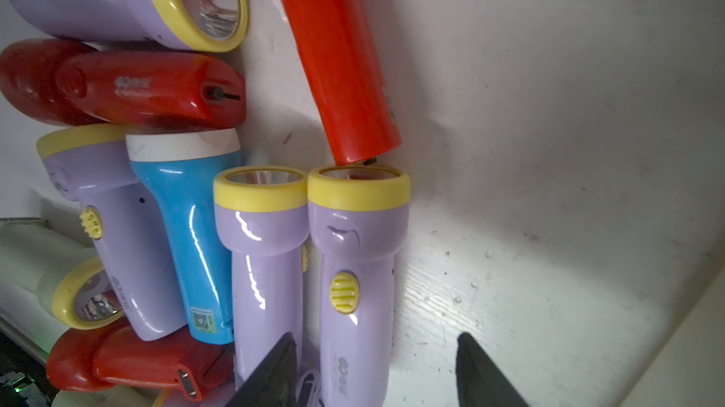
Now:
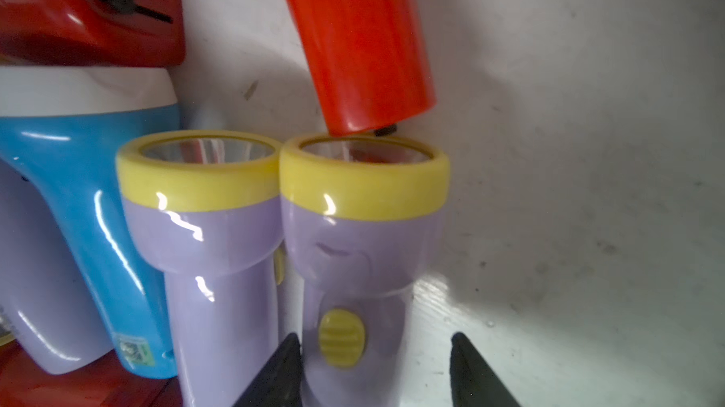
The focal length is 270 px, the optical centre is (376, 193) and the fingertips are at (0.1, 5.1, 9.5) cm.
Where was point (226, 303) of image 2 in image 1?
[271, 276]
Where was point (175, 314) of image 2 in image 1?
[237, 285]
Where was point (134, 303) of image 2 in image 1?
[206, 284]
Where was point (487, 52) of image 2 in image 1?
[436, 110]
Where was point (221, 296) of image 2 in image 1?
[268, 271]
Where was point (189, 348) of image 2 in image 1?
[245, 311]
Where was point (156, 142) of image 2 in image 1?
[234, 173]
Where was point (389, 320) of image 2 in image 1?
[374, 279]
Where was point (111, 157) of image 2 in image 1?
[209, 181]
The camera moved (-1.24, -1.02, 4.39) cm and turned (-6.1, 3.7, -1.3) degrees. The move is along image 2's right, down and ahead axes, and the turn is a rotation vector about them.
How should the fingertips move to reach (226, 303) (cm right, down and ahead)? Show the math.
Match in image 1: (271, 276)
Lens distortion: small
Corrected for the turn = (271, 276) rotated by (6.1, -3.7, 1.3) degrees = (252, 245)
Disparity in y = 245 - 303 = -58 px
Pixels from centre = 245 - 193 = 52 px
Depth = (focal length × move down - pixels from centre × move ahead) / disparity = (270 × (-1.02) - 52 × 4.39) / (-58) = (-275.4 - 228.28) / (-58) = -503.68 / (-58) = 8.7 cm
Right of the camera ≈ -4.8 cm
Down from the camera ≈ 3.3 cm
From the fingertips = (right, down, depth) - fingertips = (-4.8, 3.3, 8.7) - (0.1, 5.1, 9.5) = (-4.9, -1.8, -0.8) cm
Between the fingers? no
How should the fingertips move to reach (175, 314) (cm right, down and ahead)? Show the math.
Match in image 1: (237, 285)
Lens distortion: small
Corrected for the turn = (237, 285) rotated by (6.1, -3.7, 1.3) degrees = (217, 253)
Disparity in y = 253 - 314 = -61 px
Pixels from centre = 253 - 193 = 60 px
Depth = (focal length × move down - pixels from centre × move ahead) / disparity = (270 × (-1.02) - 60 × 4.39) / (-61) = (-275.4 - 263.4) / (-61) = -538.8 / (-61) = 8.8 cm
Right of the camera ≈ -6.6 cm
Down from the camera ≈ 3.7 cm
From the fingertips = (right, down, depth) - fingertips = (-6.6, 3.7, 8.8) - (0.1, 5.1, 9.5) = (-6.7, -1.4, -0.7) cm
Between the fingers? no
